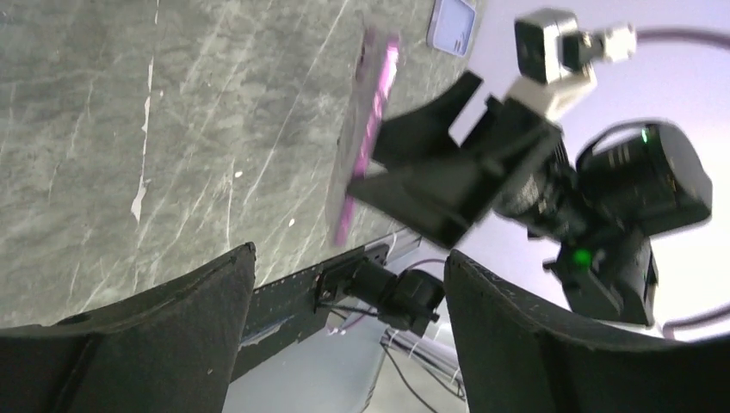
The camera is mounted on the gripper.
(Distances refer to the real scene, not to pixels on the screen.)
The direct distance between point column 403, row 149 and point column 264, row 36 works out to 0.143 meters.
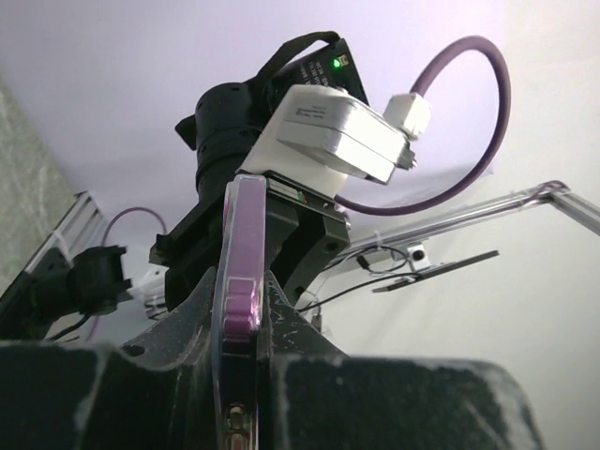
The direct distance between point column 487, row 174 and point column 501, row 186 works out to 0.058 meters.
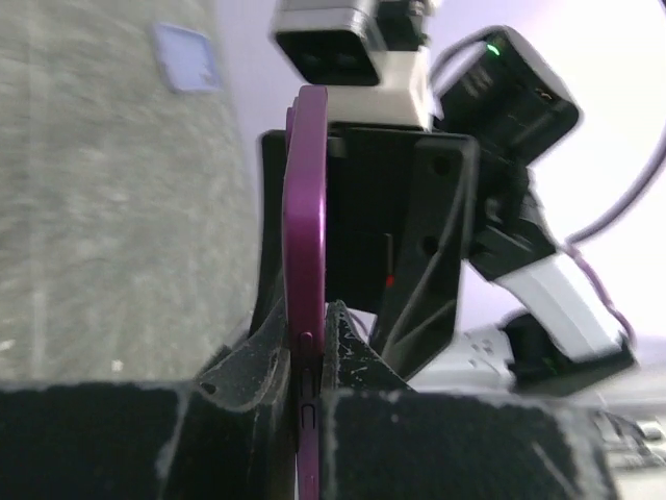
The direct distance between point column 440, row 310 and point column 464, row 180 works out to 0.064 meters.
